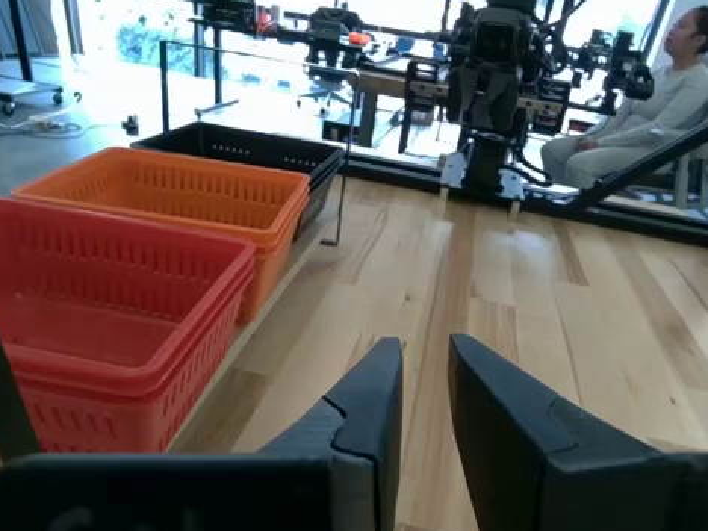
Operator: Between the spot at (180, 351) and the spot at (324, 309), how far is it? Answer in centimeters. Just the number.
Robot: 26.0
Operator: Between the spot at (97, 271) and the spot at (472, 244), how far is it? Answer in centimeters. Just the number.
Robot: 44.6
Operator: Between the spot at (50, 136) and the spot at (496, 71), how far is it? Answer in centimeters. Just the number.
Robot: 425.6
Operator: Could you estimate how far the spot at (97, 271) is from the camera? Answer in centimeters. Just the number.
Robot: 29.1
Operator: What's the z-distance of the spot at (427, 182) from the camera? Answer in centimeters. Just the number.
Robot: 78.0
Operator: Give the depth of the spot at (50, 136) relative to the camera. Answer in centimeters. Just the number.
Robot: 388.6
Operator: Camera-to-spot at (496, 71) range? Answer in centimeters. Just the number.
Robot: 53.0
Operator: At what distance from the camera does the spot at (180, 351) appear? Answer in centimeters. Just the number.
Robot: 19.3
